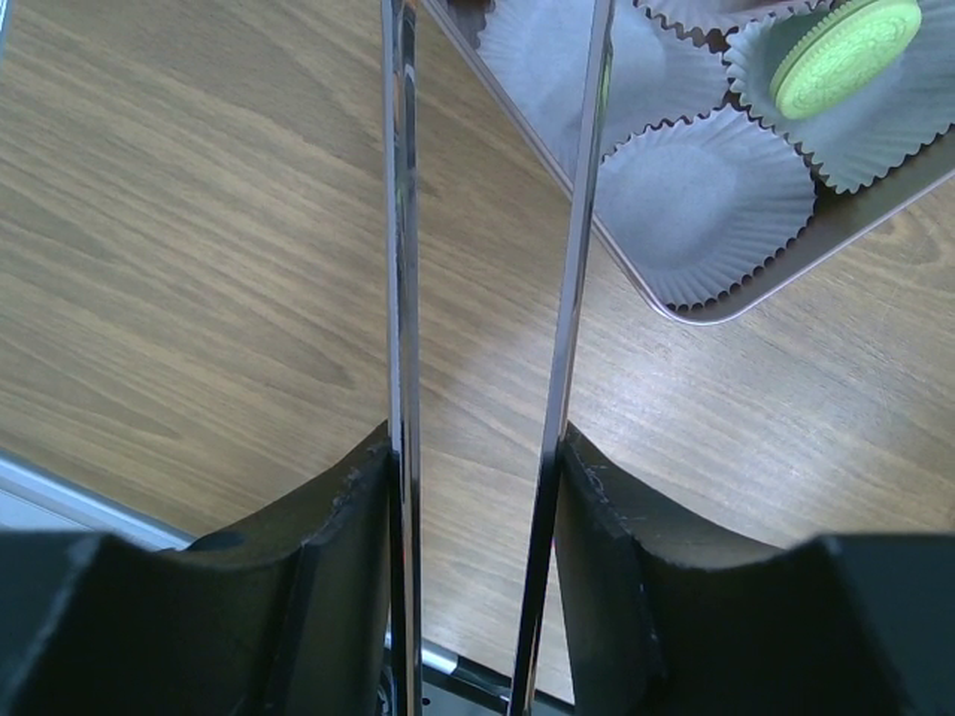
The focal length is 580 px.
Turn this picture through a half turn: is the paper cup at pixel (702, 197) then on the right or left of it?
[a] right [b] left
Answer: [b]
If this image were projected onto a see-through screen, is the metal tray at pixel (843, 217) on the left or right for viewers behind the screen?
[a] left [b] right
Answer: [a]
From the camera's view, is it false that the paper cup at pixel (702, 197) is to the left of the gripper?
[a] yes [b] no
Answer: [a]
